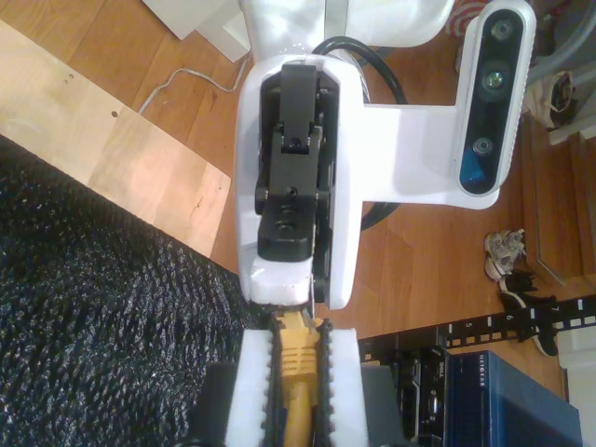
### Say which is more distant from the camera: the surface at 436,257 or the surface at 454,176.
The surface at 436,257

### What distance separates the surface at 404,405 from the camera? Roughly is fine.
About 0.63 m

### Would you say the surface at 570,221 or the surface at 300,97 is farther from the camera?
The surface at 570,221

### closest to cam between the surface at 63,20 and the surface at 167,320?
The surface at 167,320

